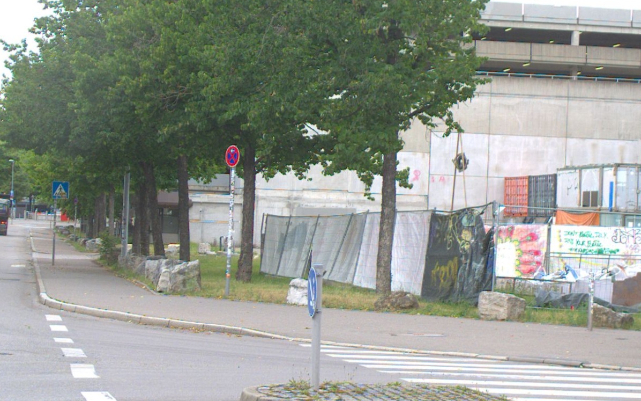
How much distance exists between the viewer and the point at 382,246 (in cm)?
4357

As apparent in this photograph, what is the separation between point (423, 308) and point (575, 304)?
126 inches

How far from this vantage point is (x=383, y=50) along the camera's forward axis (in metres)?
35.7

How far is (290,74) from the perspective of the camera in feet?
123

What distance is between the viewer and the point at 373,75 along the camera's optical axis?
3677 centimetres

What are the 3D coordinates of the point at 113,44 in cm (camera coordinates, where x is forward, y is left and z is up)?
(5127, 577, 433)

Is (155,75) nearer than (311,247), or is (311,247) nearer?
(155,75)

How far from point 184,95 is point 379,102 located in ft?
37.8

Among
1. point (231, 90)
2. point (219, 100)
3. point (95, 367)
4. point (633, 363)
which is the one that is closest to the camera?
point (95, 367)

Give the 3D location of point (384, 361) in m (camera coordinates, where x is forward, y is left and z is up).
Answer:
(22.83, -0.79, -1.98)

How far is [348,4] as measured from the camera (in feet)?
116

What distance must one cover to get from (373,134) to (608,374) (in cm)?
1717

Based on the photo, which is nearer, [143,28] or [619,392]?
[619,392]

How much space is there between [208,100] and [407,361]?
69.1 ft

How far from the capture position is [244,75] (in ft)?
121

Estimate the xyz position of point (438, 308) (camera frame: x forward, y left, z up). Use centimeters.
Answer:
(3277, -209, -191)

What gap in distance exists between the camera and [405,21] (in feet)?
118

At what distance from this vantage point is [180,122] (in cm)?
4950

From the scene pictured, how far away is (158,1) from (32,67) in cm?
434

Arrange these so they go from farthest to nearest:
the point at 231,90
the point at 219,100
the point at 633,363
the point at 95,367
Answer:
the point at 219,100 → the point at 231,90 → the point at 633,363 → the point at 95,367

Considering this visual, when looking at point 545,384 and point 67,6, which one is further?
point 67,6

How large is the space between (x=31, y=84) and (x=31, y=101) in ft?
3.42

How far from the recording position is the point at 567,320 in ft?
99.9
